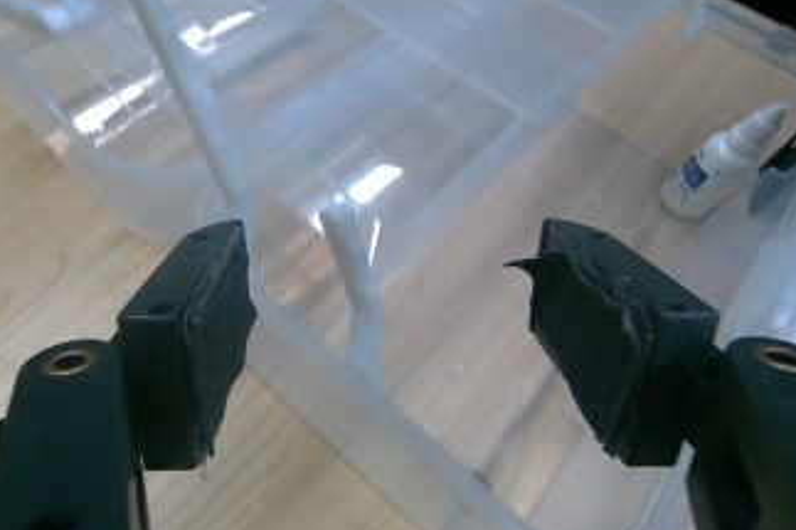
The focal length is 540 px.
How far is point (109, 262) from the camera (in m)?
0.290
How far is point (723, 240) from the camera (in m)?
0.350
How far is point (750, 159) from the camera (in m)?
0.305
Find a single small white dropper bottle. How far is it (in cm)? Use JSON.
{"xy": [715, 159], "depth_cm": 31.4}
